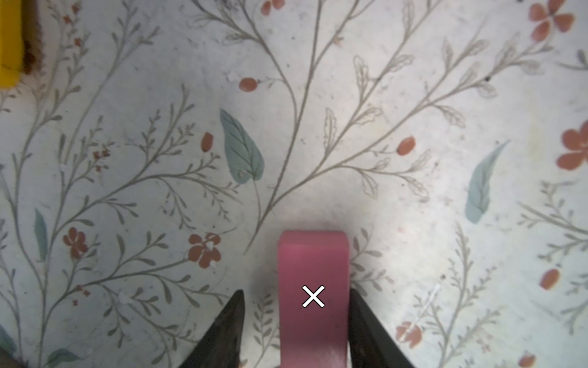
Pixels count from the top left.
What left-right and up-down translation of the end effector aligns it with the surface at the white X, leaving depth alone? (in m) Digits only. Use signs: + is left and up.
-0.008, 0.012
